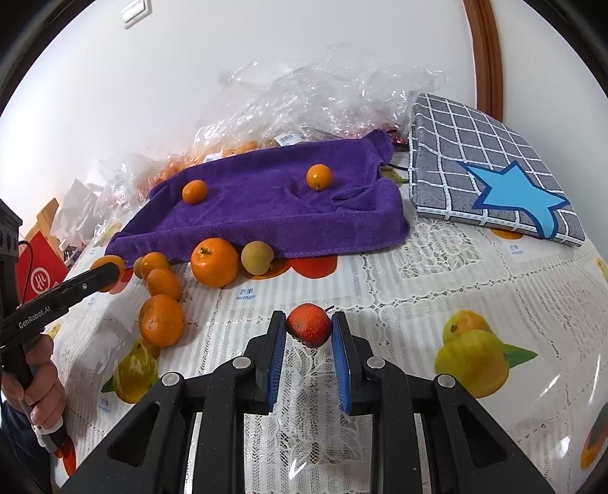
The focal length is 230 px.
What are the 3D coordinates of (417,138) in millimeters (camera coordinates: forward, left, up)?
(276, -156, 171)

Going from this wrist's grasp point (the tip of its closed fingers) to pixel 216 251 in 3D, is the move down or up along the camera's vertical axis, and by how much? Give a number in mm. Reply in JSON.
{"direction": "up", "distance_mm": 42}

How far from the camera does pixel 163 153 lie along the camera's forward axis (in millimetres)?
489

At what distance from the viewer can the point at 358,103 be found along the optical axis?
317 millimetres

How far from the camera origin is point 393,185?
19.7 cm

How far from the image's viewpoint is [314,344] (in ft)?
0.353

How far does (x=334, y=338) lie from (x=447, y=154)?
29.8 centimetres

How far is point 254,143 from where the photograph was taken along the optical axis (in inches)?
16.02

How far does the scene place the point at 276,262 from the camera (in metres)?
0.205

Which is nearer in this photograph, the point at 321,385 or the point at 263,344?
the point at 263,344

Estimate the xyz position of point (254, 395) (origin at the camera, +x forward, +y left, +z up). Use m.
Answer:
(0.063, 0.017, -0.043)

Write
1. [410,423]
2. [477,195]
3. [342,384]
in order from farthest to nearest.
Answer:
[477,195] → [342,384] → [410,423]

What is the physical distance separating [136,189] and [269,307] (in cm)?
42.4

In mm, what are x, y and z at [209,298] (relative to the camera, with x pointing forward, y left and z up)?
(187, 84, -34)

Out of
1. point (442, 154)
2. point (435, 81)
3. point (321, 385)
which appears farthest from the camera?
point (435, 81)

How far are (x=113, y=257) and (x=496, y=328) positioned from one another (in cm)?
30.9

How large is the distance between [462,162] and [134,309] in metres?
0.429

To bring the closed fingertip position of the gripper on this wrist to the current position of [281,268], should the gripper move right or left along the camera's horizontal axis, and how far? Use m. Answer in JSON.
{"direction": "left", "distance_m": 0.023}

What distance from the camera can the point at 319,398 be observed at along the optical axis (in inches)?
4.53

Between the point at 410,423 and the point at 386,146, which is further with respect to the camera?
the point at 386,146

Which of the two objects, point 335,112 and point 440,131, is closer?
point 440,131

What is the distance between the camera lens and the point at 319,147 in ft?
1.060

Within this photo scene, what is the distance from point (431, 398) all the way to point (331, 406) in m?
0.068

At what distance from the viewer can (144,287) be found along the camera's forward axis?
0.212 meters

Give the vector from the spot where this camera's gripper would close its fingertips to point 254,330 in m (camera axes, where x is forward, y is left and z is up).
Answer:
(0.027, 0.039, -0.014)

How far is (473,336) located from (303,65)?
0.542 m

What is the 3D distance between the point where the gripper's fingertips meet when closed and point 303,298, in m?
0.043
